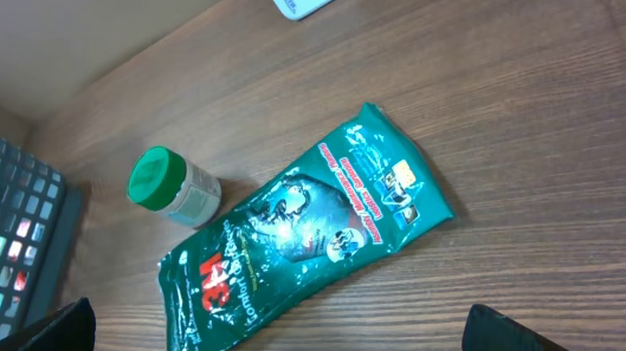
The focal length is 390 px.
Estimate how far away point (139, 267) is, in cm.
47.6
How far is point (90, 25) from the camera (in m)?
0.72
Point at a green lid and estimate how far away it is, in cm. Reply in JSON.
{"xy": [157, 175], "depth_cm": 38.0}
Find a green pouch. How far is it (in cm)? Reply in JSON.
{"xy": [352, 201], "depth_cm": 32.1}
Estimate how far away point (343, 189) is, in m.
0.33
